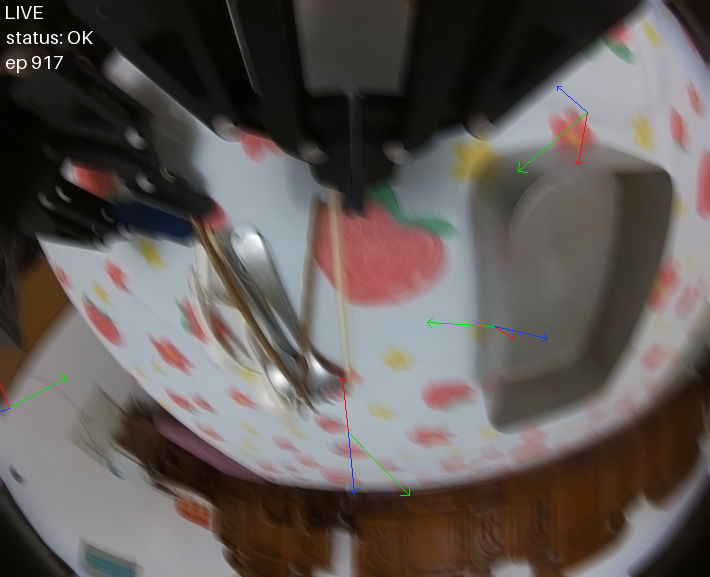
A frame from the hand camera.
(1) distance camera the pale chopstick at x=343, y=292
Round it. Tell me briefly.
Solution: Maybe 18 centimeters.
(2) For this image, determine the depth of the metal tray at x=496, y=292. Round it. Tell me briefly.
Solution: Depth: 13 centimeters.
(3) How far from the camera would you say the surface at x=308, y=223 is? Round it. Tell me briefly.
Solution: 16 centimeters from the camera.
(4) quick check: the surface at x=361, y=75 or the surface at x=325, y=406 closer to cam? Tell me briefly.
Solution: The surface at x=361, y=75.
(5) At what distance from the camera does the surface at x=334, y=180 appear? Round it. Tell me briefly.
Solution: I'd say 10 centimeters.
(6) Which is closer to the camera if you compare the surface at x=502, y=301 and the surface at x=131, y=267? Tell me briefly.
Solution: The surface at x=502, y=301.
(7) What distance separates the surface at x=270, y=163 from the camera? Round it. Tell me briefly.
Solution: 14 centimeters, roughly.
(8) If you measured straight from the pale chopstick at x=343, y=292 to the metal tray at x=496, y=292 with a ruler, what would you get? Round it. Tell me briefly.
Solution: About 10 centimeters, straight-line.
